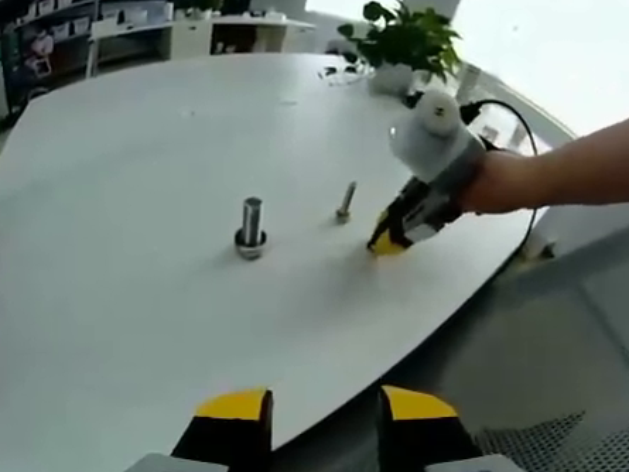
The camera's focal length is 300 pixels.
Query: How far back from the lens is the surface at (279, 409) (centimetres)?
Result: 22.0 centimetres
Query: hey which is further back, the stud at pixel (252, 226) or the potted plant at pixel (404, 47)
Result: The potted plant
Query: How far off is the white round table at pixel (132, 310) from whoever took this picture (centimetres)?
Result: 25.4 centimetres
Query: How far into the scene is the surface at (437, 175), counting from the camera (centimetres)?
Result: 25.3 centimetres
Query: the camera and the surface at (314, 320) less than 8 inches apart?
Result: No
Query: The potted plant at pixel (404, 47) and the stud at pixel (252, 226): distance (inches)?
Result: 34.7 inches
